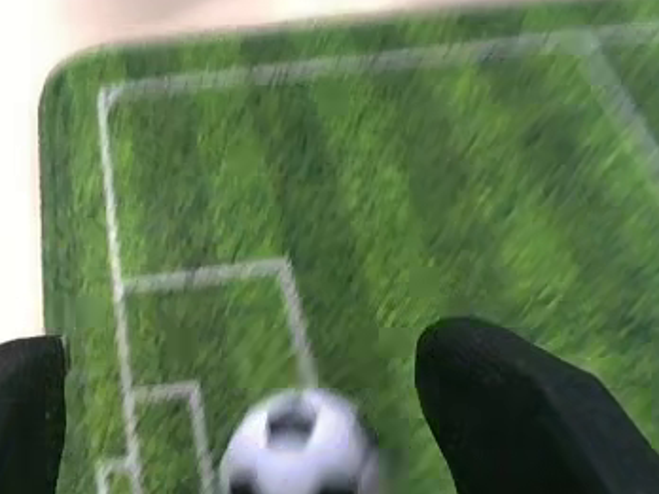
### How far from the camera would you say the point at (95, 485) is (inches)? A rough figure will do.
About 5in from the camera.

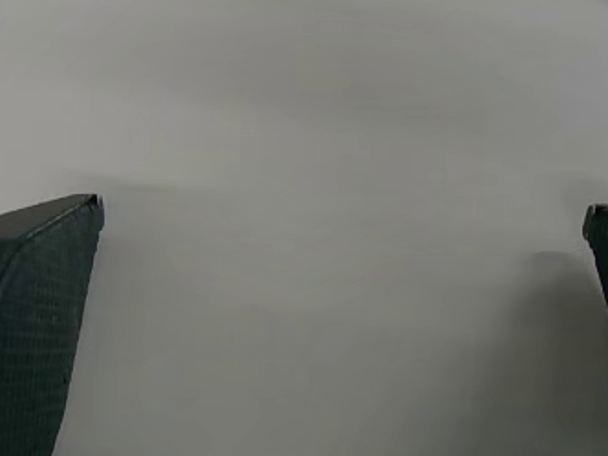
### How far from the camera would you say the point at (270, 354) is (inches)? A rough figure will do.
About 4in from the camera.

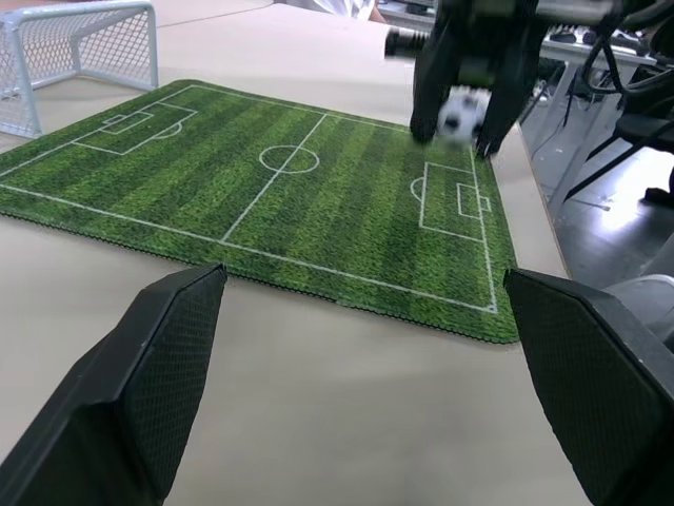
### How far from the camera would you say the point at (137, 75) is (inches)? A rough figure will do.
About 12in from the camera.

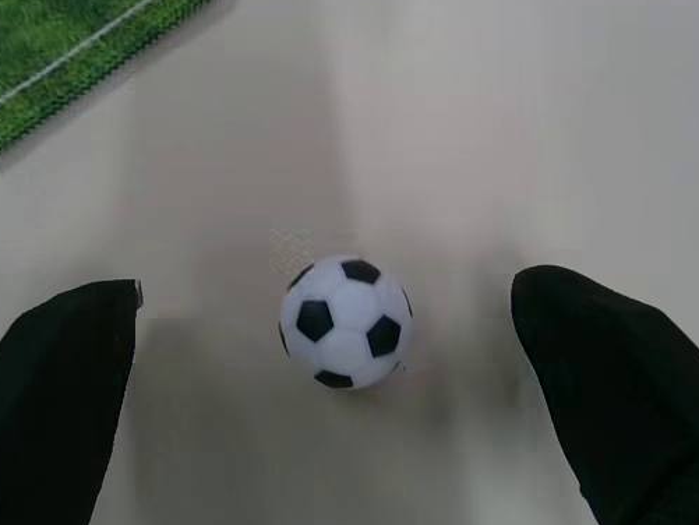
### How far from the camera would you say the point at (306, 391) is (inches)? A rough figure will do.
About 4in from the camera.

